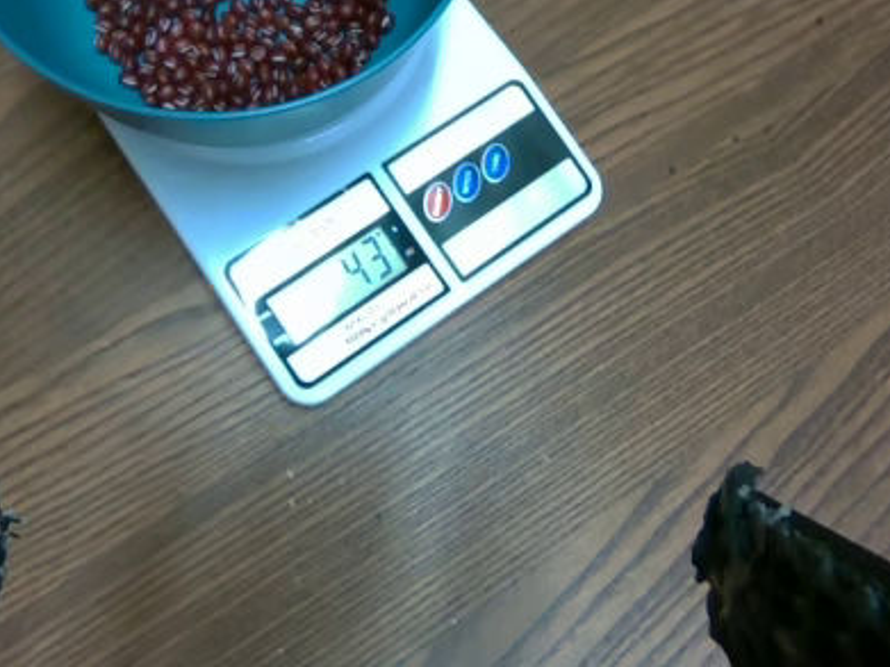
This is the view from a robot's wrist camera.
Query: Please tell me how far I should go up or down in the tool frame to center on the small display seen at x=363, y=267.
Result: down: 5.5 cm
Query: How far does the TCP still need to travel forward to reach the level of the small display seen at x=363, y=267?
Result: 18.1 cm
